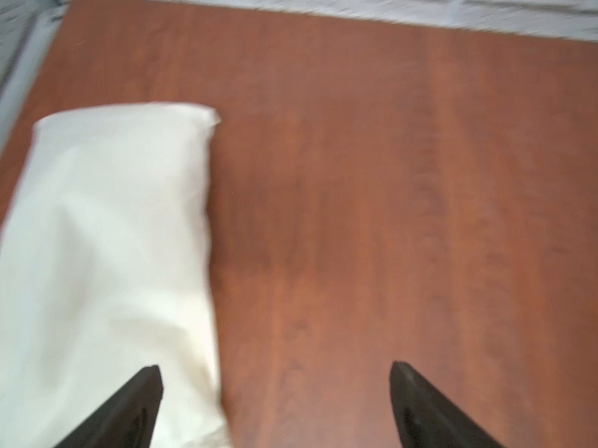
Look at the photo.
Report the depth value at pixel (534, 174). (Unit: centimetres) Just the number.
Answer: 32.4
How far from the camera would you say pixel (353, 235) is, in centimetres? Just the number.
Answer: 27.8
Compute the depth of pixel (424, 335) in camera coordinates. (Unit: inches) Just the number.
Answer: 10.0
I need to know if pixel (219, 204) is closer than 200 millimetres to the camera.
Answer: no
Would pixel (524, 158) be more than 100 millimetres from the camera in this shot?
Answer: yes
